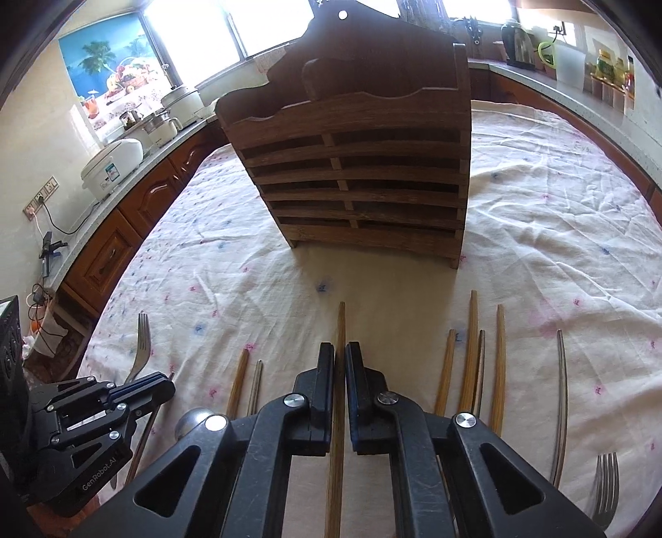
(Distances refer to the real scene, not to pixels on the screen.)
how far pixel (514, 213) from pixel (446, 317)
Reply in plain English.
Around 0.123 m, point to point.
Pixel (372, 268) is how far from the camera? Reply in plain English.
Roughly 0.181 m from the viewpoint.
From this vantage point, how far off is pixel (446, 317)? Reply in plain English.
0.143 m from the camera.
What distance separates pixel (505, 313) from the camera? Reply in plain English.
0.132 m from the camera.
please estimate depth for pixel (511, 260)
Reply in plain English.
0.151 m from the camera.
